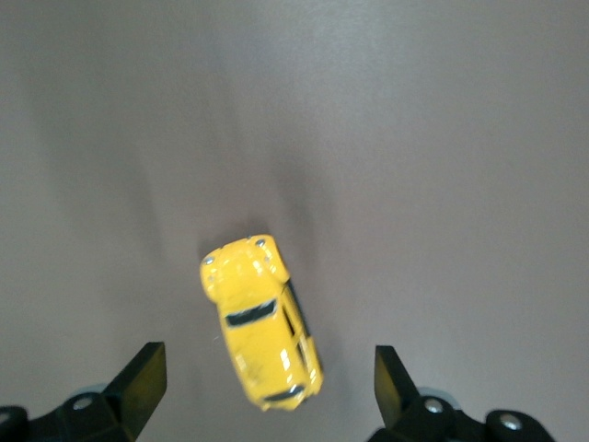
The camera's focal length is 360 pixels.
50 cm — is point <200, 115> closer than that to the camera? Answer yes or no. Yes
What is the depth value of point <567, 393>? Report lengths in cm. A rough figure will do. Around 22 cm
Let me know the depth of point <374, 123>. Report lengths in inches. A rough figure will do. Around 8 in
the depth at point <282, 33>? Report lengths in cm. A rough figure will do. Around 20 cm
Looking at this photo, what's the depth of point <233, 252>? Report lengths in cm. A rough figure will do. Around 19 cm
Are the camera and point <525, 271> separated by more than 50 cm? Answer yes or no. No
